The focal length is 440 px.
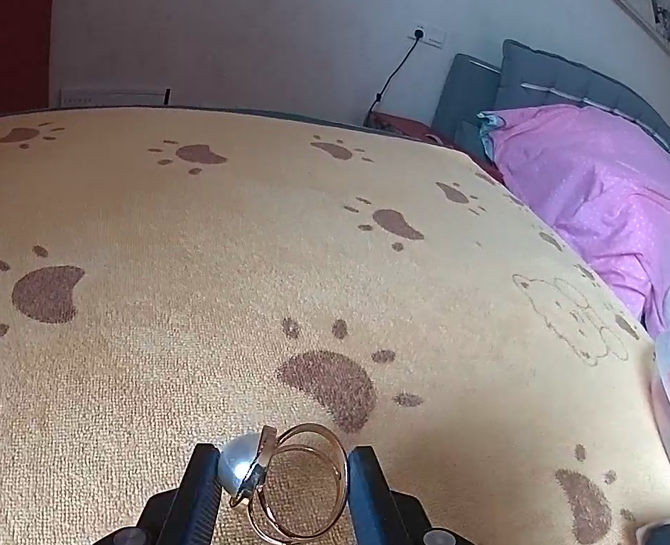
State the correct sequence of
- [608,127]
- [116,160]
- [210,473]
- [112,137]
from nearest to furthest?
1. [210,473]
2. [116,160]
3. [112,137]
4. [608,127]

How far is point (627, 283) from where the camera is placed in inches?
40.62

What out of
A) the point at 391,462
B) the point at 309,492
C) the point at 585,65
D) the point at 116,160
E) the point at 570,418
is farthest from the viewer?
the point at 585,65

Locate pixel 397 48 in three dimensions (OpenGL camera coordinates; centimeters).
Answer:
(27.2, 90.8, -159.5)

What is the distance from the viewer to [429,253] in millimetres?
316

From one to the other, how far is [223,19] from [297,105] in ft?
1.453

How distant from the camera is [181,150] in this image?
0.338 metres

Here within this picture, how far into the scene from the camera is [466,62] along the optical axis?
165.1cm

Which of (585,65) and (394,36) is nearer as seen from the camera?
(394,36)

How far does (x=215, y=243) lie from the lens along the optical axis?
0.805 feet

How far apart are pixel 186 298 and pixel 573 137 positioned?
1637 mm

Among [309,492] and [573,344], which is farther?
[573,344]

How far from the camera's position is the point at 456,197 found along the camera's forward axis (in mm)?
440

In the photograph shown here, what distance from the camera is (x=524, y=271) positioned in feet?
1.168

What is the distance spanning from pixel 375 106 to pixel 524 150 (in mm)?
619

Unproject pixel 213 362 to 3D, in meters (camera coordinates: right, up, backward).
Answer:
(-0.051, -0.038, -0.176)

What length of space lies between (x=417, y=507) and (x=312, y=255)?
190 millimetres

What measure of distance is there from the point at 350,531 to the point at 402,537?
70mm

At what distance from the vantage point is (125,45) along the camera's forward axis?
4.133ft

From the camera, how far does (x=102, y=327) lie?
172mm

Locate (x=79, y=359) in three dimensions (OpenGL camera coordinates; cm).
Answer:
(-10.4, -3.3, -15.5)

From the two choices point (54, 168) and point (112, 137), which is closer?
point (54, 168)

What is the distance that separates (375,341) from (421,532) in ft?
0.470
